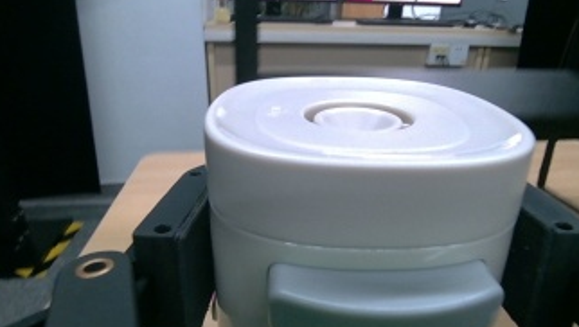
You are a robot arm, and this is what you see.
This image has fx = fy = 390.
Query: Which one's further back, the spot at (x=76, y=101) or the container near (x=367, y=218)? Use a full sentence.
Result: As for the spot at (x=76, y=101) and the container near (x=367, y=218), the farther away is the spot at (x=76, y=101).
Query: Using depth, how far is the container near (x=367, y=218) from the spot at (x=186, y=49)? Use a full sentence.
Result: The distance separating the container near (x=367, y=218) and the spot at (x=186, y=49) is roughly 166.2 cm.
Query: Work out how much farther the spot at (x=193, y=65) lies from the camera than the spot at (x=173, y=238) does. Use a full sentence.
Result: The spot at (x=193, y=65) is farther from the camera than the spot at (x=173, y=238) by 155.0 cm.
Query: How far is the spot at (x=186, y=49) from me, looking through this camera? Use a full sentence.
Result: From the viewpoint of this photo, the spot at (x=186, y=49) is 159.6 cm away.
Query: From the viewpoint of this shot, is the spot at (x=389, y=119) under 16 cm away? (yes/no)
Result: Yes
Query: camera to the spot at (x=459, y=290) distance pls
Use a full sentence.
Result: The image puts the spot at (x=459, y=290) at a depth of 6.1 cm.
